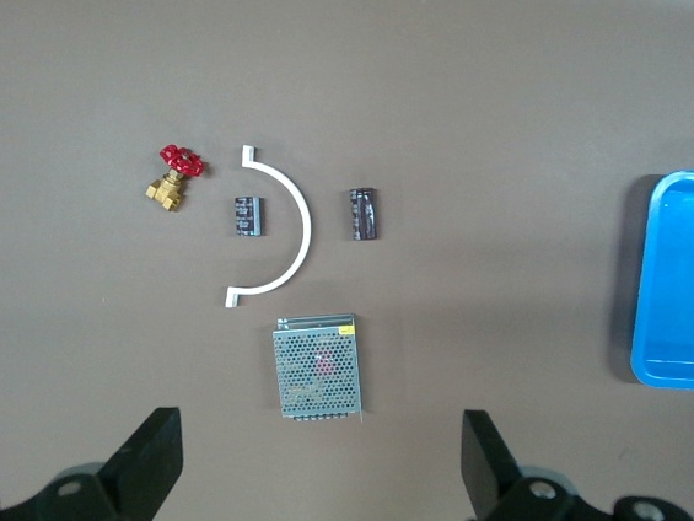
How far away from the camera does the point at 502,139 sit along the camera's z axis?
22.76 inches

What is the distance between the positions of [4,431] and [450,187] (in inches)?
26.35

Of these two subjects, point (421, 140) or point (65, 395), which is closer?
point (421, 140)

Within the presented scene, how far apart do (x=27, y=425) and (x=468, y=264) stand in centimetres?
61.9

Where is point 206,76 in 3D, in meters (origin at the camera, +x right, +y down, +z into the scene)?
(-0.171, -0.224, 0.577)

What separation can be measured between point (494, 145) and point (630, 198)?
0.601ft

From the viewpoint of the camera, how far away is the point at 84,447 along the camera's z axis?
639mm

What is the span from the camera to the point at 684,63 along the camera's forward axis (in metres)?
0.562

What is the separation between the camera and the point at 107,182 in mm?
596

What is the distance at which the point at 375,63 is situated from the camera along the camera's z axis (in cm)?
57.1

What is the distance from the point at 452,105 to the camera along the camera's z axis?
22.62 inches

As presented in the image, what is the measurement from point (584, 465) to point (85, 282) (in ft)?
2.279

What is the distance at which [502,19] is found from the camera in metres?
0.561

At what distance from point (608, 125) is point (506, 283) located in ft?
0.747

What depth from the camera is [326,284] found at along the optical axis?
23.81 inches

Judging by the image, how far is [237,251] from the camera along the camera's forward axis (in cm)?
60.3

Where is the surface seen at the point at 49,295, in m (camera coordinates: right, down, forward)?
(-0.384, 0.045, 0.614)

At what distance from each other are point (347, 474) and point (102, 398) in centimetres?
33.9

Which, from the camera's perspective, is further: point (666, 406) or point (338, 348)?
point (666, 406)

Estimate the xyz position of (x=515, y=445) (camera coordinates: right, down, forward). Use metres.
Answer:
(0.222, 0.244, 0.625)
